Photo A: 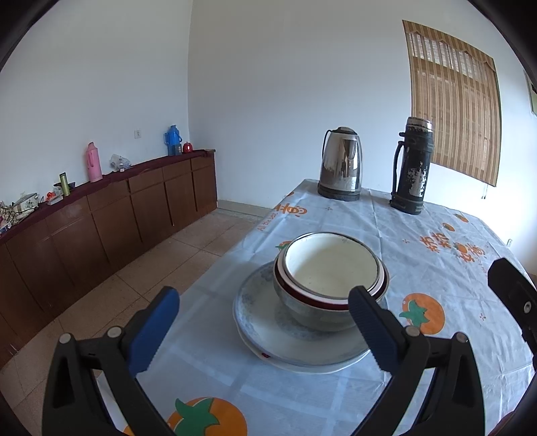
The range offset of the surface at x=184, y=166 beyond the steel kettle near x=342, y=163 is 5 ft.
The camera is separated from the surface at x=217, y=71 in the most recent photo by 6 ft.
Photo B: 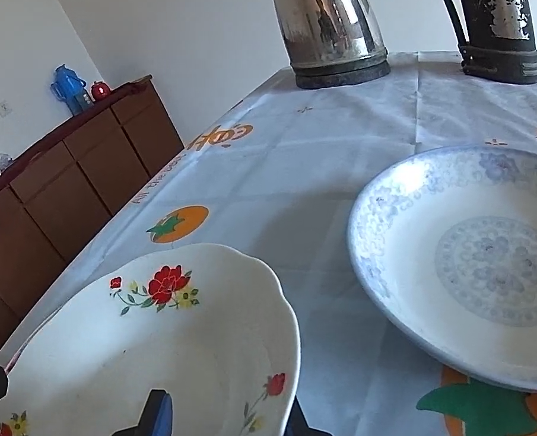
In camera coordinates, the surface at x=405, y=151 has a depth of 1 ft.
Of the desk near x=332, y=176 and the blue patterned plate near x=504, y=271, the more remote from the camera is the desk.
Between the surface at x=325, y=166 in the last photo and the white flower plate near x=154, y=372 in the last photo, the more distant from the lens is the surface at x=325, y=166 in the last photo.
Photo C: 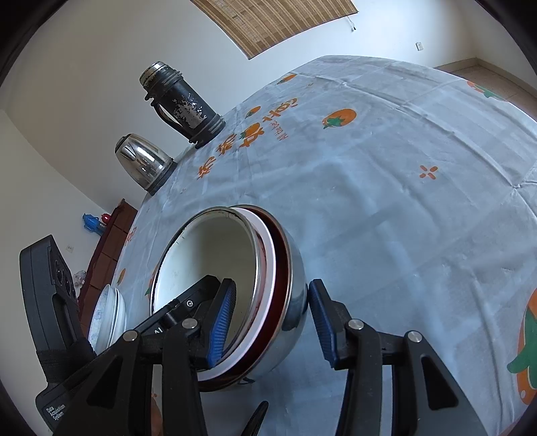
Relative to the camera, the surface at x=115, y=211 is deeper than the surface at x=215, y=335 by 6 ft.
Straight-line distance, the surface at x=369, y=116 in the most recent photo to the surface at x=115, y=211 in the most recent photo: 9 ft.
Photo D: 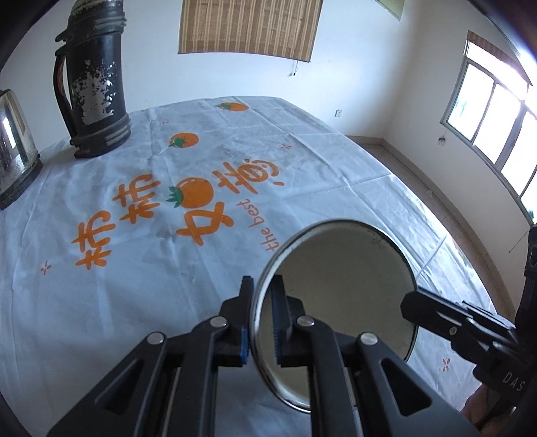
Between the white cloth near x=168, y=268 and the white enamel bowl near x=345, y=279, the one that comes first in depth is the white enamel bowl.
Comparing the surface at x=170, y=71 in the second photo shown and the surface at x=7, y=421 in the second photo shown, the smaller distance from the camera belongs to the surface at x=7, y=421 in the second photo shown.
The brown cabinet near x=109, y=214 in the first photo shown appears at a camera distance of 4 ft.
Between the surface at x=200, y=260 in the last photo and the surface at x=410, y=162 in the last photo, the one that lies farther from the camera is the surface at x=410, y=162 in the last photo.
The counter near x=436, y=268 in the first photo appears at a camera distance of 1 ft.
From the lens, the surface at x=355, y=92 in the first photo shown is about 5 ft away.
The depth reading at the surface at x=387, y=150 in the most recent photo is 9 ft.
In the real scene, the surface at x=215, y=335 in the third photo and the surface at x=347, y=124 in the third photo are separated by 1 ft, point to point.
